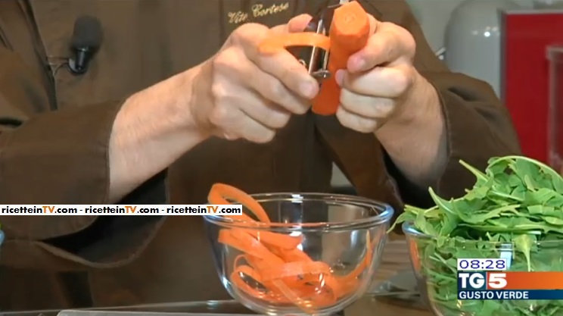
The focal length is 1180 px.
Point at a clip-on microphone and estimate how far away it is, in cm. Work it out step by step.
Pixel: (84, 43)
Edge pixels: (76, 74), (91, 17)
Span in the image = sqrt((91 - 76)**2 + (74 - 17)**2) = 59 px
True span ~ 5.5 cm
Depth = focal length * true span / span in the image = 1180 * 5.5 / 59 = 110.0 cm
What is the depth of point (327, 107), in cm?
88.9
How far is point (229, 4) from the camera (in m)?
1.136
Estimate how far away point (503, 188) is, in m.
0.803
